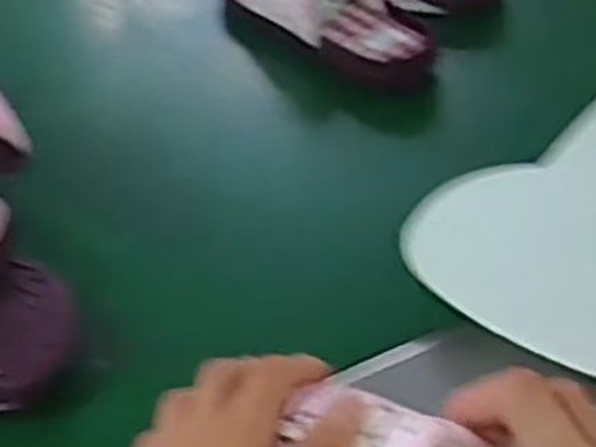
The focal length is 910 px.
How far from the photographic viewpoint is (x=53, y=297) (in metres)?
0.54

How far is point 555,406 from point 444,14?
47.7 centimetres

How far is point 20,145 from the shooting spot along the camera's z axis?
0.54 m

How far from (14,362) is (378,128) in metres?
0.36

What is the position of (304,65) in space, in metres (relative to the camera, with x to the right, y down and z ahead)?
(0.005, -0.132, 0.758)

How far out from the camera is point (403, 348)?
0.53 metres

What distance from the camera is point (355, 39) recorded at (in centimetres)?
72.8

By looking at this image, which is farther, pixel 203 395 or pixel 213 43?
pixel 213 43

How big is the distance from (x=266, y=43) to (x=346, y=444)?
0.48 metres

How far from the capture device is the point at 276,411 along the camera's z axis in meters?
0.41

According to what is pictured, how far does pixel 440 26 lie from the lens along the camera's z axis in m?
0.77

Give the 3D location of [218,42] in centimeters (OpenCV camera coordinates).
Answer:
(-7.3, -16.5, 82.5)

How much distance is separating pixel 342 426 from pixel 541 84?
0.52 metres

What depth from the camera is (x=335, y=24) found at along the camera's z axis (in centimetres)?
73.9

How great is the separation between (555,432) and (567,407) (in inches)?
0.63

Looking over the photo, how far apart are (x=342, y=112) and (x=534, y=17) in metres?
0.30

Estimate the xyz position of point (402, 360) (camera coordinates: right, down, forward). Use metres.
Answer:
(0.058, 0.077, 0.514)

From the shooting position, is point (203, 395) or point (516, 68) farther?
point (516, 68)

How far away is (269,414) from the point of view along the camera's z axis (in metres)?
0.41

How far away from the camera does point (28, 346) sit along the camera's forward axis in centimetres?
51.7
